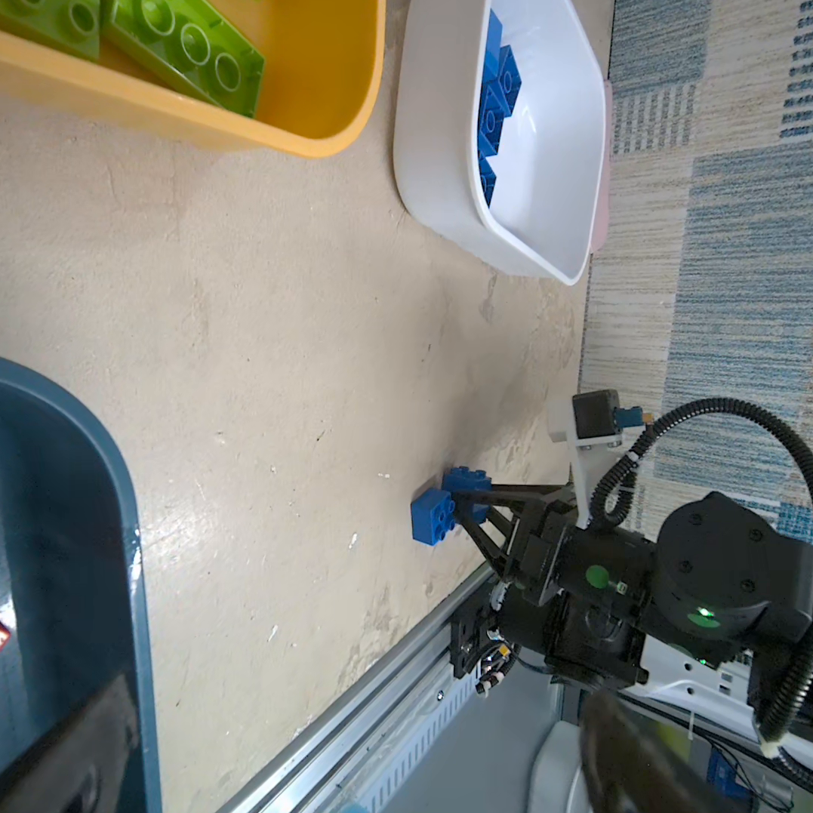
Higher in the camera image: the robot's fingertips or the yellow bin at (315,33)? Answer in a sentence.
The yellow bin at (315,33) is higher in the camera image.
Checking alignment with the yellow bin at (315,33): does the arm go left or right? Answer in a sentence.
In the photo, the yellow bin is found to the left of the gripper.
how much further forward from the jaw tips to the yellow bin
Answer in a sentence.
The remaining forward travel before the fingers are even with the yellow bin is 20 centimetres.
